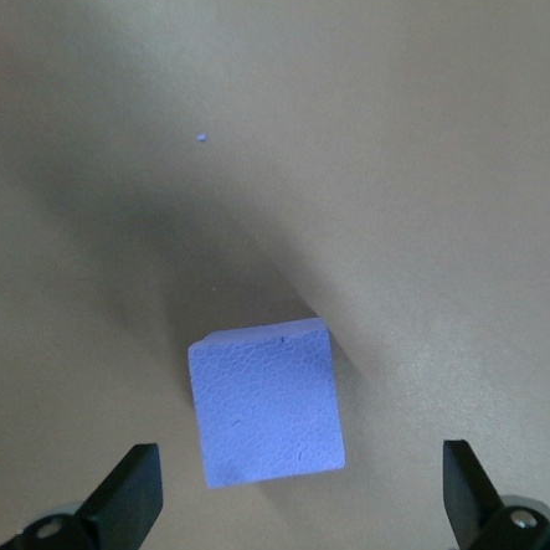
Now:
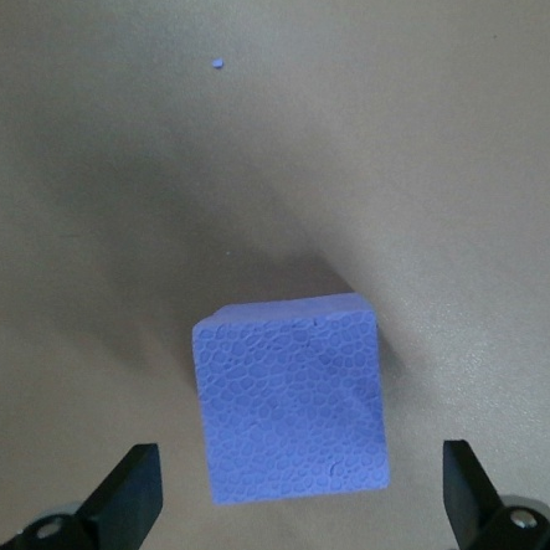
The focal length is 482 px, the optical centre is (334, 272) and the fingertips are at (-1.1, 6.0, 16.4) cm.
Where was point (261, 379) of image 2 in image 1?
[243, 386]
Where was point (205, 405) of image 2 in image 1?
[199, 408]
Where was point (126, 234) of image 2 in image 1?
[128, 276]
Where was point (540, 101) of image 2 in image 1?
[460, 158]
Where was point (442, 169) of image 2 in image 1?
[385, 214]
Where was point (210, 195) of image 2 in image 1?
[198, 242]
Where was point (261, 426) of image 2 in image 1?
[243, 423]
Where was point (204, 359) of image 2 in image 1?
[197, 372]
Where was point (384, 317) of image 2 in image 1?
[343, 335]
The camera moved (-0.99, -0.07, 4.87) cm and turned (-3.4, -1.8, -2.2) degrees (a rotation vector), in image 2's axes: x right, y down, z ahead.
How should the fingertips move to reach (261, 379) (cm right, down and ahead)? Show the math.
Match in image 1: (243, 386)
Lens distortion: small
With the camera's turn undone = (243, 386) rotated by (3.4, 1.8, 2.2) degrees = (256, 352)
Shift in y = 352 − 379 = -27 px
Pixels from centre = 352 − 272 = 80 px
Depth = (focal length × move down − pixels from centre × move ahead) ÷ shift = (482 × (-0.07) − 80 × 4.87) ÷ (-27) = (-33.74 − 389.6) ÷ (-27) = -423.34 ÷ (-27) = 15.7 cm
Right of the camera = (x − centre x) × depth ÷ focal length = (261 − 334) × 15.7 ÷ 482 = -2.4 cm
Down from the camera = (y − centre y) × depth ÷ focal length = (379 − 272) × 15.7 ÷ 482 = 3.5 cm
Offset = (right, down, depth) − fingertips = (-2.4, 3.5, 15.7) − (-1.1, 6.0, 16.4) = (-1.3, -2.5, -0.7) cm
Between the fingers? no
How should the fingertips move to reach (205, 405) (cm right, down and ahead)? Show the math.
Match in image 1: (199, 408)
Lens distortion: small
With the camera's turn undone = (199, 408) rotated by (3.4, 1.8, 2.2) degrees = (213, 372)
Shift in y = 372 − 405 = -33 px
Pixels from centre = 372 − 272 = 100 px
Depth = (focal length × move down − pixels from centre × move ahead) ÷ shift = (482 × (-0.07) − 100 × 4.87) ÷ (-33) = (-33.74 − 487) ÷ (-33) = -520.74 ÷ (-33) = 15.8 cm
Right of the camera = (x − centre x) × depth ÷ focal length = (205 − 334) × 15.8 ÷ 482 = -4.2 cm
Down from the camera = (y − centre y) × depth ÷ focal length = (405 − 272) × 15.8 ÷ 482 = 4.4 cm
Offset = (right, down, depth) − fingertips = (-4.2, 4.4, 15.8) − (-1.1, 6.0, 16.4) = (-3.1, -1.6, -0.6) cm
Between the fingers? maybe
